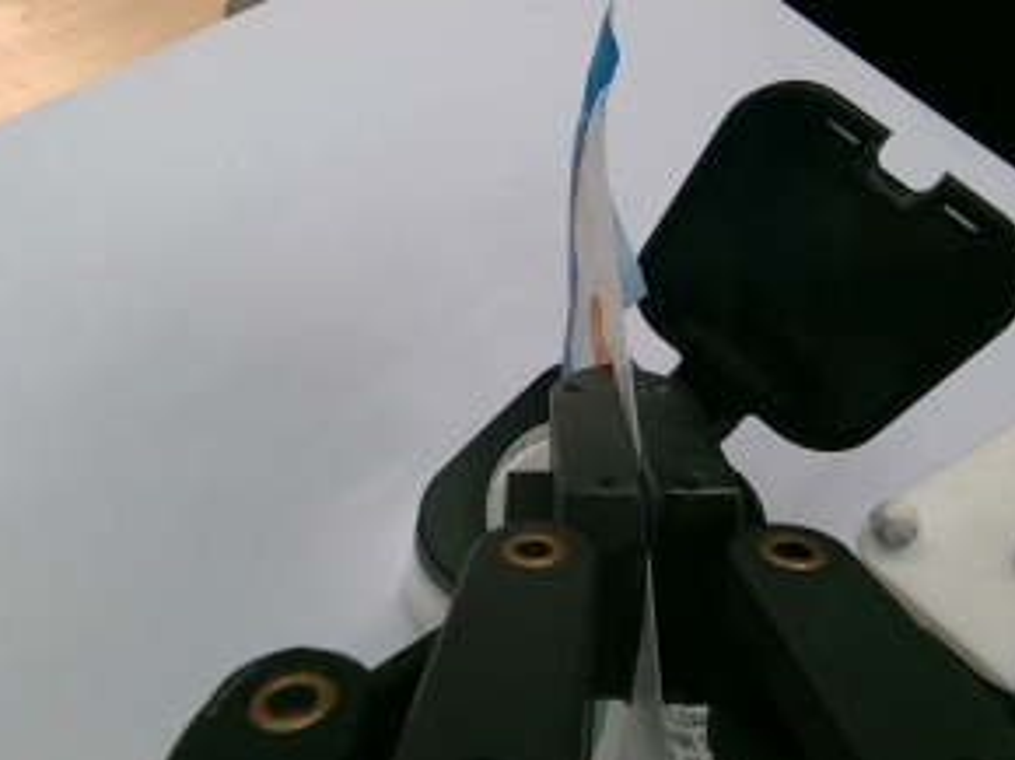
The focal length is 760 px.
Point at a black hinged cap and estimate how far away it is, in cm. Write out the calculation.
Position in the image: (834, 281)
Edges: (684, 188), (944, 378)
Size in pixels = √((944 − 684)² + (378 − 188)²) = 322 px
Physical size ≈ 7.2 cm
Distance from the camera = focal length × physical size ÷ size in pixels = 760 × 7.2 ÷ 322 = 17.0 cm
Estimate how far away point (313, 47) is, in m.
0.35
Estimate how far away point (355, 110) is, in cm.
33.6
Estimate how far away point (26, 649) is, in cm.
22.0
